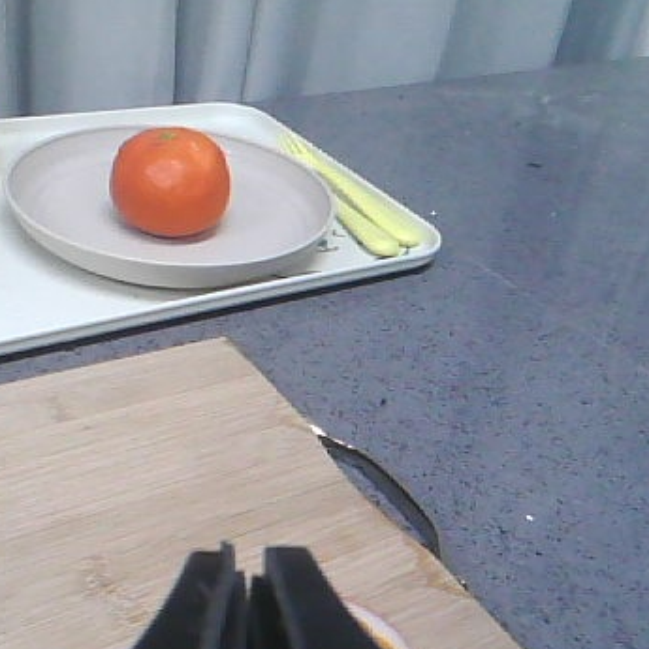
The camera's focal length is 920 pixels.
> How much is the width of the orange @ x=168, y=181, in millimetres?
70
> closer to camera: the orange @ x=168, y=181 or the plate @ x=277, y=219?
orange
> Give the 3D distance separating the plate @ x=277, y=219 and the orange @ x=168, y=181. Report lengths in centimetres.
10.4
